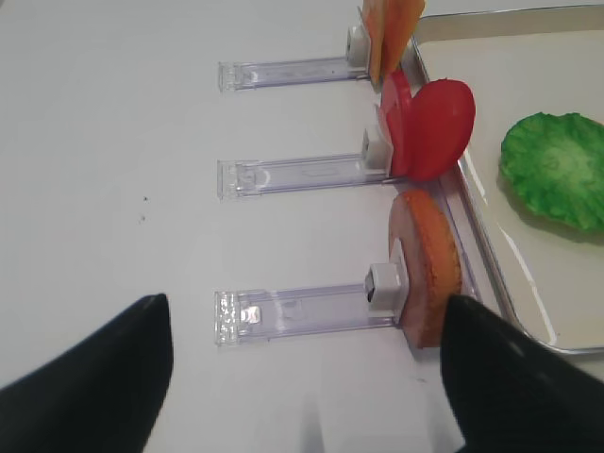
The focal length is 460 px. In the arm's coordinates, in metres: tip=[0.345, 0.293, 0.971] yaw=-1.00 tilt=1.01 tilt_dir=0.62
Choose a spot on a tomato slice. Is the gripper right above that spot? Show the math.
Tomato slice: pixel (444, 108)
Where the gripper would land: (325, 444)
Error right in the image ≈ 0.092 m
Error up in the image ≈ 0.199 m
Image right, in the arm's axes = (cos(yaw), sin(yaw)) = (cos(-1.00), sin(-1.00)) = (0.540, -0.841)
Image up, in the arm's axes = (-sin(yaw), cos(yaw)) = (0.841, 0.540)
Move = error right * image right + error up * image up = 0.092 * (0.540, -0.841) + 0.199 * (0.841, 0.540) = (0.217, 0.030) m
Target = tip + move = (0.345, 0.293) + (0.217, 0.030) = (0.562, 0.323) m
Distance to move = sqrt(0.217^2 + 0.030^2) = 0.219 m
Lined up (within 0.02 m)? 0.219 >= 0.02, so no
